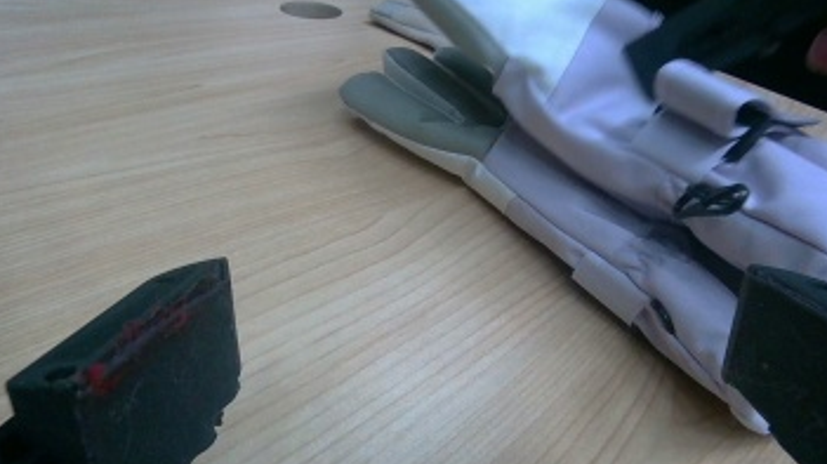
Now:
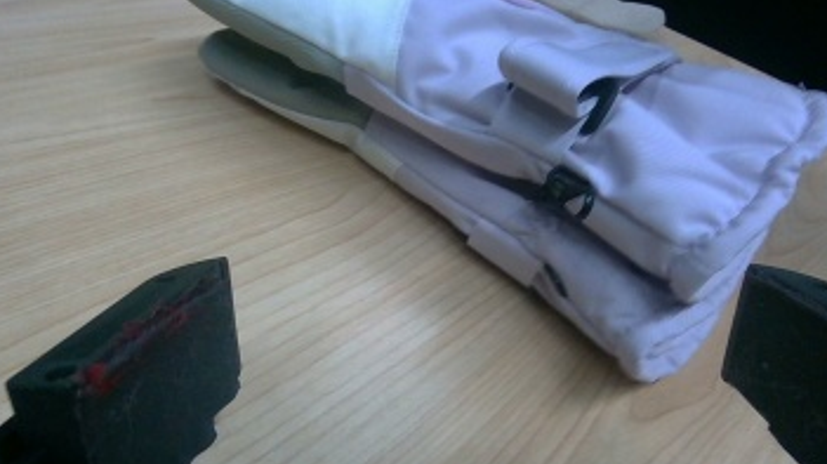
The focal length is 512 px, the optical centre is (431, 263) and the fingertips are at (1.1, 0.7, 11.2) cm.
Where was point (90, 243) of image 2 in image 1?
[148, 265]
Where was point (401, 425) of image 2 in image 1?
[444, 429]
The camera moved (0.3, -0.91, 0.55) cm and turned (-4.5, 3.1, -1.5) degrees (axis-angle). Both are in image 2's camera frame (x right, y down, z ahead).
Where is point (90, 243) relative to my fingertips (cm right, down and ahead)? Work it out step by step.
In image 1: (148, 265)
Lens distortion: small
Without the rotation = (148, 265) rotated by (4.5, -3.1, 1.5) degrees = (110, 216)
Parallax in y = 216 − 243 = -27 px
Pixels from centre = 216 − 263 = -47 px
Depth = (focal length × move down − pixels from centre × move ahead) / parallax = (512 × (-0.91) − (-47) × 0.55) / (-27) = (-465.92 − (-25.85)) / (-27) = -440.07 / (-27) = 16.3 cm
Right of the camera = (x − centre x) × depth / focal length = (90 − 431) × 16.3 / 512 = -10.9 cm
Down from the camera = (y − centre y) × depth / focal length = (243 − 263) × 16.3 / 512 = -0.6 cm
Offset = (right, down, depth) − fingertips = (-10.9, -0.6, 16.3) − (1.1, 0.7, 11.2) = (-12.0, -1.3, 5.1) cm
Between the fingers? no
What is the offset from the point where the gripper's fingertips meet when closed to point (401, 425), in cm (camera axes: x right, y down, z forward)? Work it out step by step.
In image 1: (444, 429)
Lens distortion: small
Without the rotation = (444, 429) rotated by (4.5, -3.1, 1.5) degrees = (413, 386)
Parallax in y = 386 − 425 = -39 px
Pixels from centre = 386 − 263 = 123 px
Depth = (focal length × move down − pixels from centre × move ahead) / parallax = (512 × (-0.91) − 123 × 0.55) / (-39) = (-465.92 − 67.65) / (-39) = -533.57 / (-39) = 13.7 cm
Right of the camera = (x − centre x) × depth / focal length = (401 − 431) × 13.7 / 512 = -0.8 cm
Down from the camera = (y − centre y) × depth / focal length = (425 − 263) × 13.7 / 512 = 4.3 cm
Offset = (right, down, depth) − fingertips = (-0.8, 4.3, 13.7) − (1.1, 0.7, 11.2) = (-1.9, 3.6, 2.5) cm
Between the fingers? no
